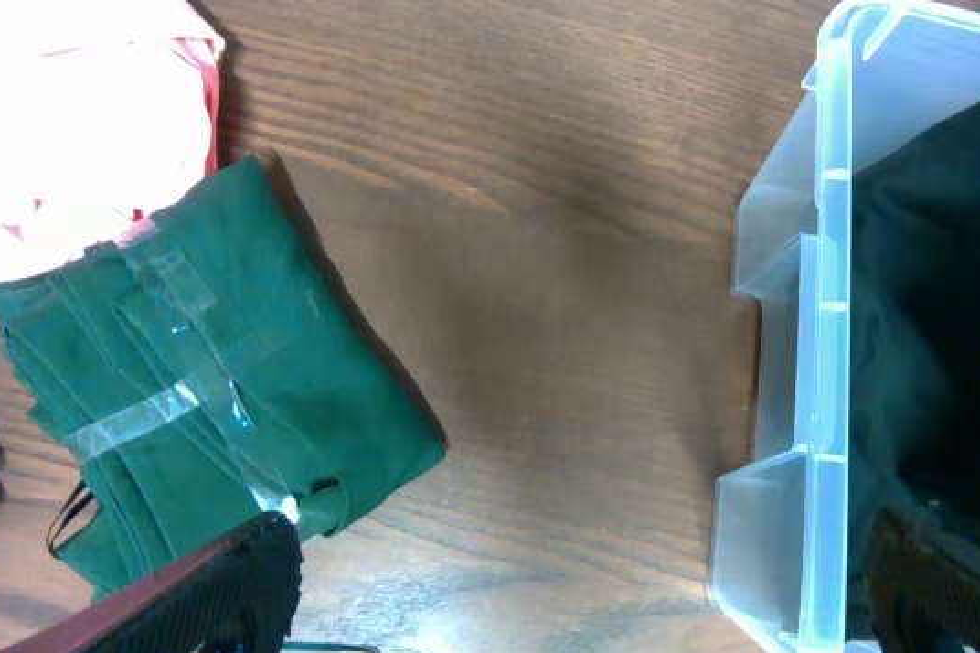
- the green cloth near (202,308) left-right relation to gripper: Left
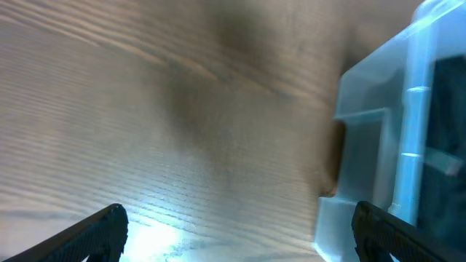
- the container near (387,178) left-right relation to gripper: Right
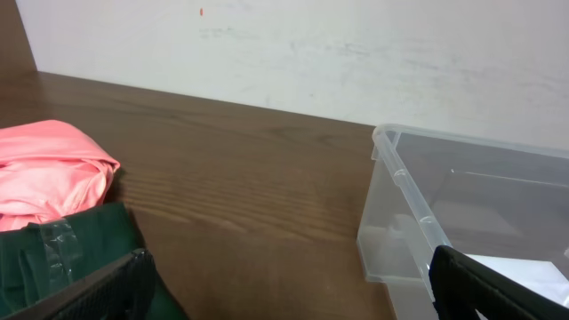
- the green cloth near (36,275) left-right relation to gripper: Left
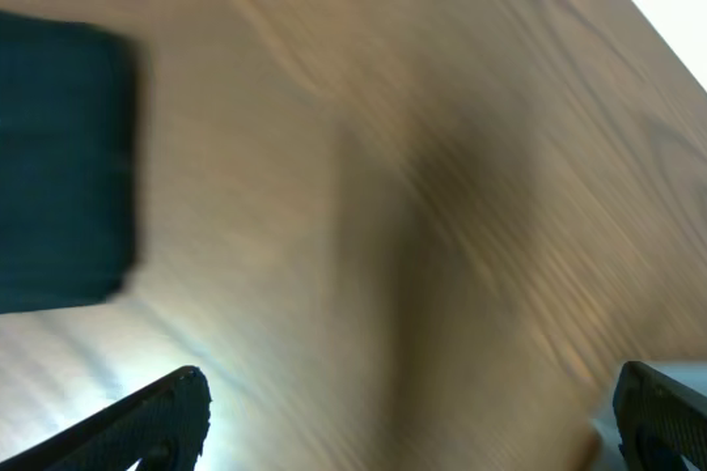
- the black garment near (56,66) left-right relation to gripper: Left
